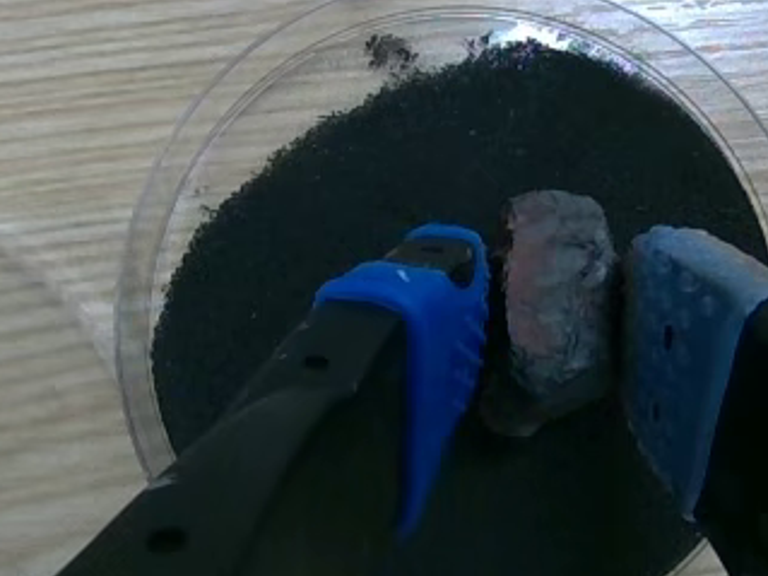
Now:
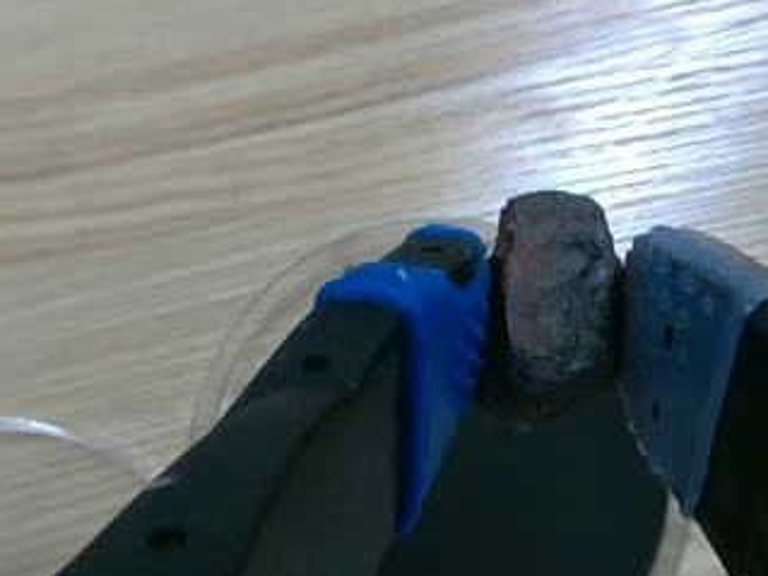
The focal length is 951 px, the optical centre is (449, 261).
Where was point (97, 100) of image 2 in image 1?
out of view
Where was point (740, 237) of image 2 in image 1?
out of view
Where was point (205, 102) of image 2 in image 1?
out of view
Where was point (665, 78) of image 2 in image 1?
out of view
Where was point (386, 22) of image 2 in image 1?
out of view
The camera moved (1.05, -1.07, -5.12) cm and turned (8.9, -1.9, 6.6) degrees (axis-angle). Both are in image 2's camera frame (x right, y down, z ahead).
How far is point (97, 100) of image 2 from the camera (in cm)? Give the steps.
Same point in image 1: out of view, so can't triangulate
Depth ≈ 19.7 cm
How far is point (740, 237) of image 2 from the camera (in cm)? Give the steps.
Same point in image 1: out of view, so can't triangulate
Depth ≈ 19.2 cm
